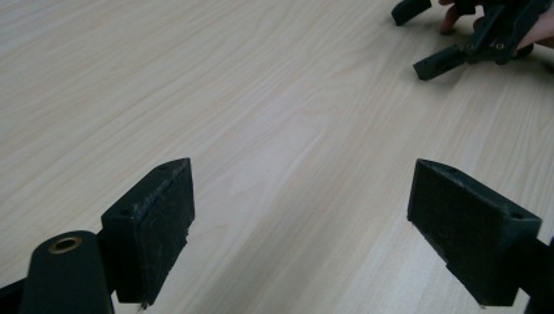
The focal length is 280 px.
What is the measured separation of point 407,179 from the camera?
0.754 feet

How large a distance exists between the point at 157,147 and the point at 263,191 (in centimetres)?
9.2

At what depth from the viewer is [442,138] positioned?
25.6 cm

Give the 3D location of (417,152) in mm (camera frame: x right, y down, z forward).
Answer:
(121, -4, 245)

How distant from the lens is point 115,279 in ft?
0.214

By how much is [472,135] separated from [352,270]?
177mm

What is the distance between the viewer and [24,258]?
0.578 ft

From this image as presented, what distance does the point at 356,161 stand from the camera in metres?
0.235

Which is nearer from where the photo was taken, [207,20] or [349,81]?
[349,81]

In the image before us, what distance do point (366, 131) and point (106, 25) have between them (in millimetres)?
287

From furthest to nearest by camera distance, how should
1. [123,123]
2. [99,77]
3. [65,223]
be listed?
[99,77]
[123,123]
[65,223]

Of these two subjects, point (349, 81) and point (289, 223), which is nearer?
point (289, 223)

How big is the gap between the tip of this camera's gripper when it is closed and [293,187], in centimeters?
10.5

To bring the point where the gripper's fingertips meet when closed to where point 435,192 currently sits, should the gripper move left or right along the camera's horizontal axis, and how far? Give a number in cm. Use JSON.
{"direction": "right", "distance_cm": 3.7}

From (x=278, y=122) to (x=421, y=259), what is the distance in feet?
0.498

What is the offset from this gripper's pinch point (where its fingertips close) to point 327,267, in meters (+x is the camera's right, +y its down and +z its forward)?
(0.024, 0.066, 0.076)

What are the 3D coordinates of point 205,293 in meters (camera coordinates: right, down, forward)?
(-0.044, 0.085, 0.175)

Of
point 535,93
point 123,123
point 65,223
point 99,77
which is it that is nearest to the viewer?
point 65,223

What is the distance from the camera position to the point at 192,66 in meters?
0.276

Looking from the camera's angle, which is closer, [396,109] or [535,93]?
[396,109]

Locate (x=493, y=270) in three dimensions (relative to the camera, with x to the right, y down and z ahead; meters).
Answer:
(0.050, 0.026, 0.065)

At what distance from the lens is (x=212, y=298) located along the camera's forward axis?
17.4cm

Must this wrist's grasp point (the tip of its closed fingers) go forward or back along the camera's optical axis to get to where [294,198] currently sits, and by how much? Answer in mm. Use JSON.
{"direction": "forward", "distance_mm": 99}

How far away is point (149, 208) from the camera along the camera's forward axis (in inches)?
2.66

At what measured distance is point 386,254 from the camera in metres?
0.197

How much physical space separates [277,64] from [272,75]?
17 mm

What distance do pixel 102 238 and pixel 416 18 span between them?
1.343 ft
